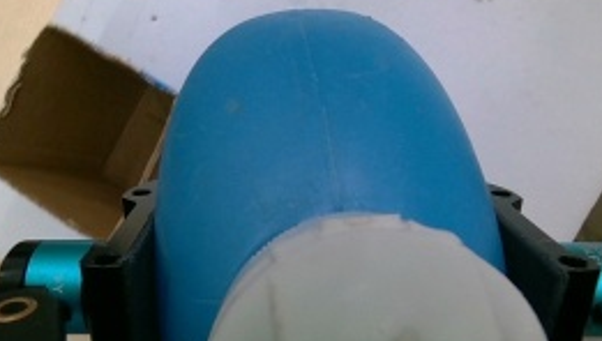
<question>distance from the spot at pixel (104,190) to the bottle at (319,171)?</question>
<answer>13.8 in</answer>
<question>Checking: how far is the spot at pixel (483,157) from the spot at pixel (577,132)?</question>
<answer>3.0 in</answer>
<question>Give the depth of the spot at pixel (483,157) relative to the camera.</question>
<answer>16.9 in</answer>
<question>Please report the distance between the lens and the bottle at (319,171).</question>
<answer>3.2 in</answer>
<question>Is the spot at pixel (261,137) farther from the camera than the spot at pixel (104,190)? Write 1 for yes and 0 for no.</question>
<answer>0</answer>
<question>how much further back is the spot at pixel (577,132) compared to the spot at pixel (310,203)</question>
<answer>13.6 in</answer>
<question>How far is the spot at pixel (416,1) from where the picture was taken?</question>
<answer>17.2 in</answer>
